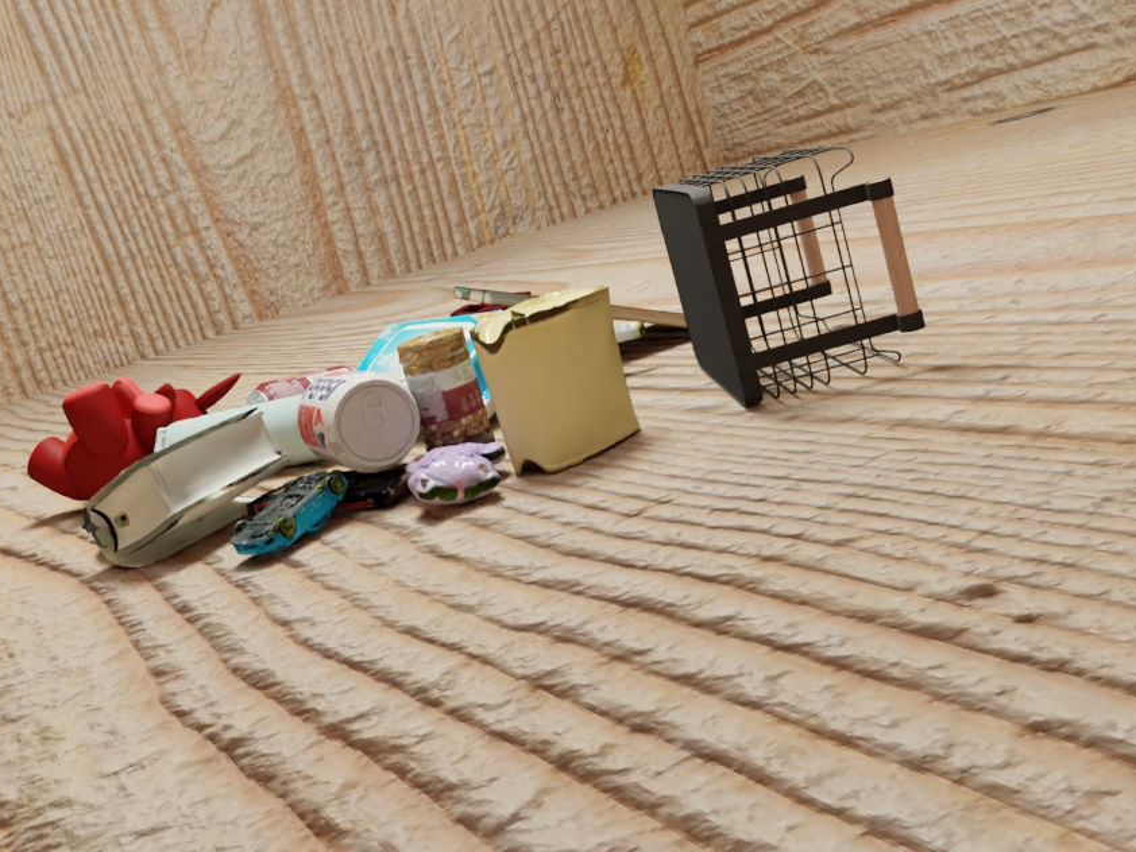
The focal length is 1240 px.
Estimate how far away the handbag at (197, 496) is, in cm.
102.7
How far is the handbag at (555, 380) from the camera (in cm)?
91.4
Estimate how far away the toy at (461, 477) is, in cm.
89.3
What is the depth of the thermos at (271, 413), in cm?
119.4
